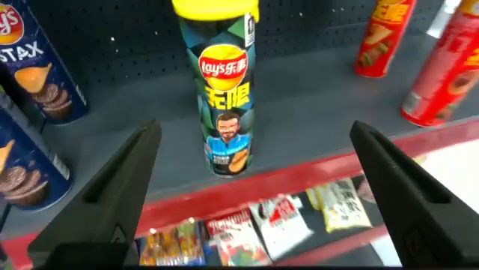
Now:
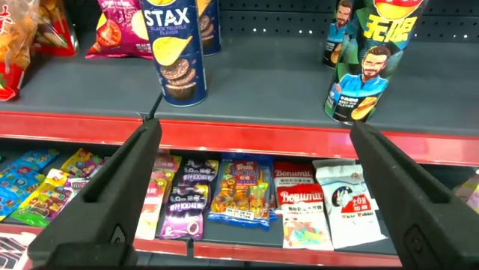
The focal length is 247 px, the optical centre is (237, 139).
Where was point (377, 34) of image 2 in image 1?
[218, 104]
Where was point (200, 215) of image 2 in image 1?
out of view
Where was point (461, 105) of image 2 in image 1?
[327, 121]
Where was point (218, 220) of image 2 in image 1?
out of view
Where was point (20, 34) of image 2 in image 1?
out of view
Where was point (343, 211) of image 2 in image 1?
[271, 221]
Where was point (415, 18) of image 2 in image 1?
[247, 84]
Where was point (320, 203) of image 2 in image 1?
[249, 221]
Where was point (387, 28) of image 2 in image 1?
[224, 98]
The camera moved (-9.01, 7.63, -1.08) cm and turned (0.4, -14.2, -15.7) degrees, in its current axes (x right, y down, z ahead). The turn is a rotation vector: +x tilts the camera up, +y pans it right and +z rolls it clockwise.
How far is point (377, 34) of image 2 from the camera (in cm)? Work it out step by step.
Match in image 1: (218, 104)
Lens distortion: small
With the camera's turn undone = (218, 104) rotated by (-0.4, 14.2, 15.7) degrees = (289, 110)
Parallax in x = 289 - 377 = -88 px
Pixels from centre = 289 - 237 = 52 px
Depth = (focal length * move right - pixels from centre * move ahead) / parallax = (247 * (-9.01) - 52 * (-1.08)) / (-88) = (-2225.47 - (-56.16)) / (-88) = -2169.31 / (-88) = 24.7 cm
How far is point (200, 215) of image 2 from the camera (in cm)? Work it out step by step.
Match in image 1: out of view, so can't triangulate
Depth by eye ≈ 65.2 cm
